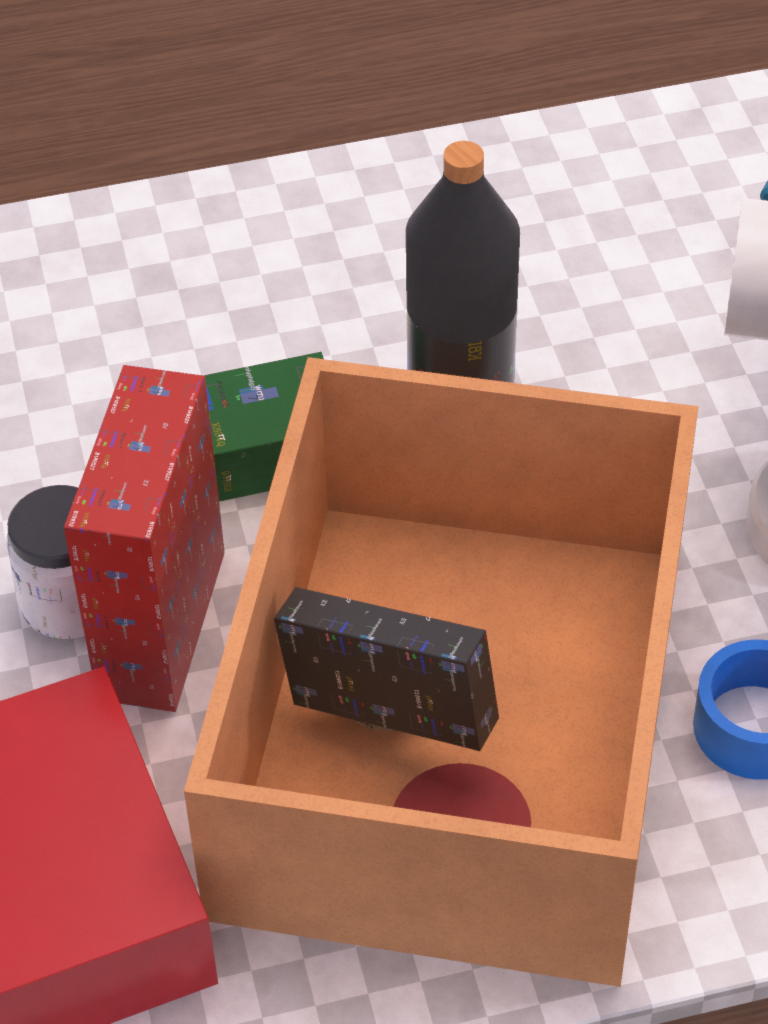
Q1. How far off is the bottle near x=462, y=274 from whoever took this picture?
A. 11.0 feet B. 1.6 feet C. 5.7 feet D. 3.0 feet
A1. C

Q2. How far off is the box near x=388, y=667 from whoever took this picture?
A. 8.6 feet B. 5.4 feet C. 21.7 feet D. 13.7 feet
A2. B

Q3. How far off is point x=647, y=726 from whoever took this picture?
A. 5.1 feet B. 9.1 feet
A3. A

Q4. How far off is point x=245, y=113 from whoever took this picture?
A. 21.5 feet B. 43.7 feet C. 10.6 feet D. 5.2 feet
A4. C

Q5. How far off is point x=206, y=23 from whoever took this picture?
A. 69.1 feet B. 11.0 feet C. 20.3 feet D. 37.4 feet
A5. B

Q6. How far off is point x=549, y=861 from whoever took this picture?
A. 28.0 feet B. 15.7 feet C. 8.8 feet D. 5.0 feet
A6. D

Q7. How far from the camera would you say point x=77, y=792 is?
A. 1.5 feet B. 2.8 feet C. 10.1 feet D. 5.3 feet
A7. D

